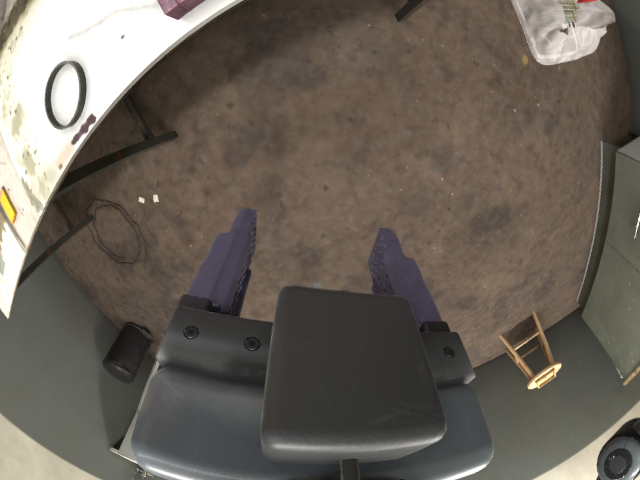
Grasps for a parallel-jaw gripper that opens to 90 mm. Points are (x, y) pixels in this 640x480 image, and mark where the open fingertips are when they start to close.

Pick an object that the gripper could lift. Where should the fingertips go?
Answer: [[66, 134], [69, 54]]

